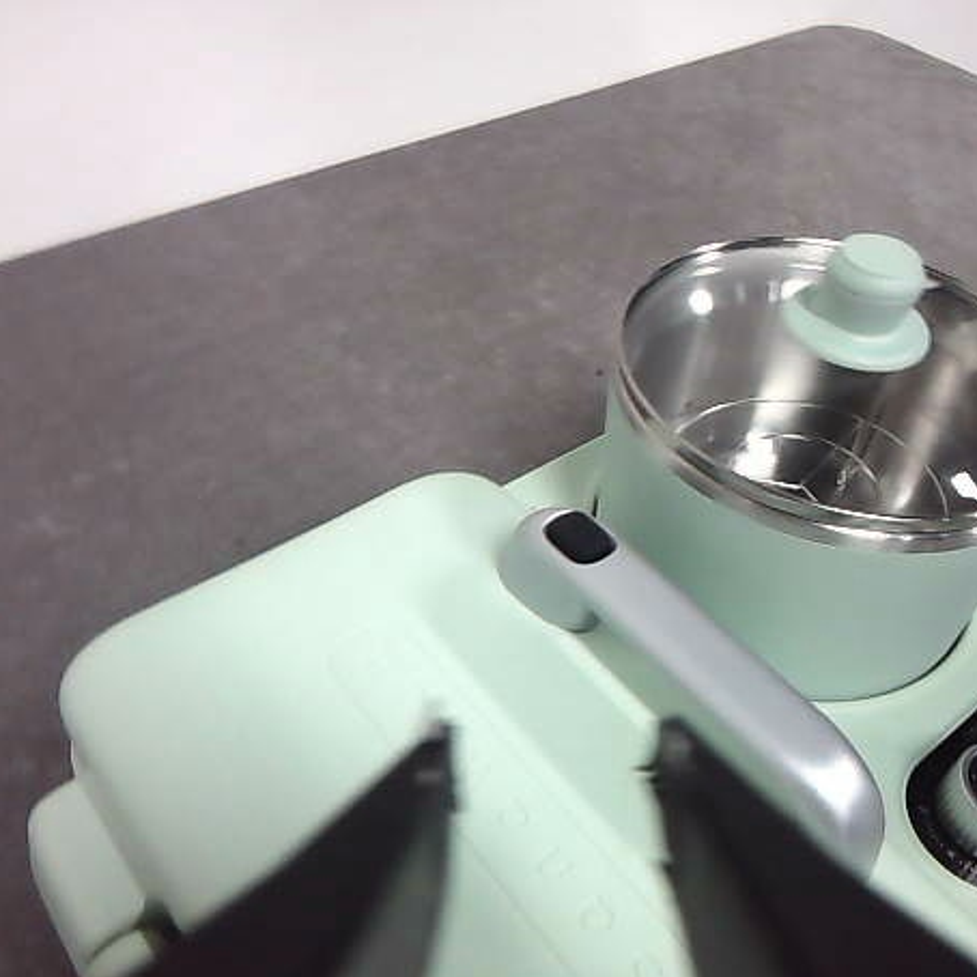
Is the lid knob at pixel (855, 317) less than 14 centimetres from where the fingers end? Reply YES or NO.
NO.

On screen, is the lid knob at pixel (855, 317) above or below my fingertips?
Above.

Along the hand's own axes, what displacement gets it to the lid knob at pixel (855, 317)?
Right: 9.4 centimetres, up: 2.1 centimetres and forward: 21.0 centimetres.

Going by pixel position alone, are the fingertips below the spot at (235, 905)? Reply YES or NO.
NO.

